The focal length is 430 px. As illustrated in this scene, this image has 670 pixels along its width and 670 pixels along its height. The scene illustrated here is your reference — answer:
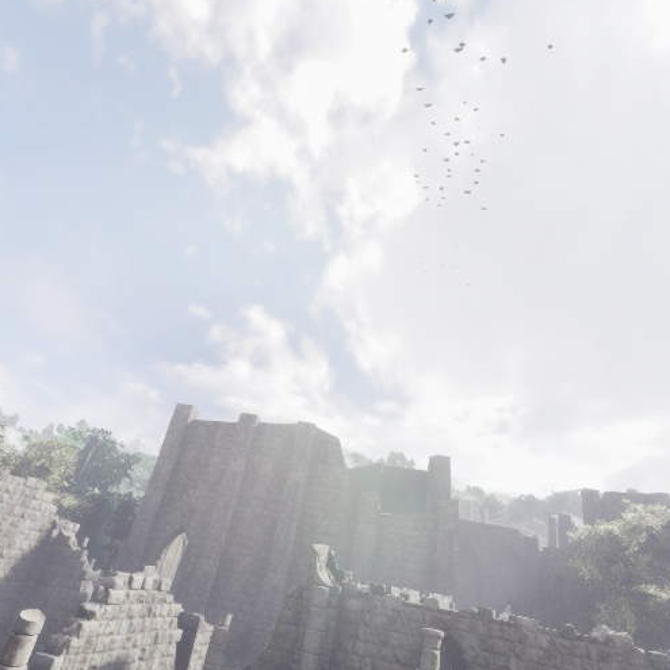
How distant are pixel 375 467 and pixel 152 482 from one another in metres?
17.8

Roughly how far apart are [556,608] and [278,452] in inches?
950

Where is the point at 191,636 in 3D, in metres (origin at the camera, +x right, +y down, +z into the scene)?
(-5.42, 11.67, 17.05)

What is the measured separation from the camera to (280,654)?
1575 centimetres

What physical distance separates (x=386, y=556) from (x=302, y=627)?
12.1 meters

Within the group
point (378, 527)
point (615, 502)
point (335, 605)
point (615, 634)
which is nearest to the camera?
point (615, 634)

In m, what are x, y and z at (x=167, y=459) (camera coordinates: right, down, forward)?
(-11.43, 8.79, 30.73)

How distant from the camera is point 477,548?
34.5 metres

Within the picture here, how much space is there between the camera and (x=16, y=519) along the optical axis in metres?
21.0

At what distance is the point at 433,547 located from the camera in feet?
86.4

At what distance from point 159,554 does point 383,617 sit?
60.8 ft

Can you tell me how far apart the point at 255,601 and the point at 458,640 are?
52.7 ft

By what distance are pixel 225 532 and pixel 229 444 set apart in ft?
18.8

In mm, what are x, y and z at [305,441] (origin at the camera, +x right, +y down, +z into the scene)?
(-1942, 7599, 30197)

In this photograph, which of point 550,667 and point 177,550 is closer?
point 550,667

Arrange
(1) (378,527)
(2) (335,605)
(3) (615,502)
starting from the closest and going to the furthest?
(2) (335,605) < (1) (378,527) < (3) (615,502)

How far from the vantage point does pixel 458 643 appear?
1396cm

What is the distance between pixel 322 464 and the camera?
97.3 feet

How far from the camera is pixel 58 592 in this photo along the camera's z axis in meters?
20.5

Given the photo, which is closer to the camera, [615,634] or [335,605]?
[615,634]

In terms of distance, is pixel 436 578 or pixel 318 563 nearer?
pixel 318 563

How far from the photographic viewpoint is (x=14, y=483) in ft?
68.6

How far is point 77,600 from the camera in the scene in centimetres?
1988
